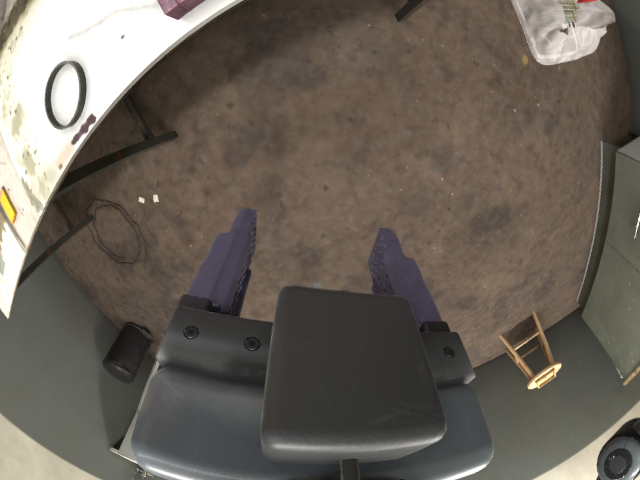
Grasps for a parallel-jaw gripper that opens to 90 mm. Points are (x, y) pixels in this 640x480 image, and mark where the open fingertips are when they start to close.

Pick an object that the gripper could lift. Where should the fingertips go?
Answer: [[66, 134], [69, 54]]

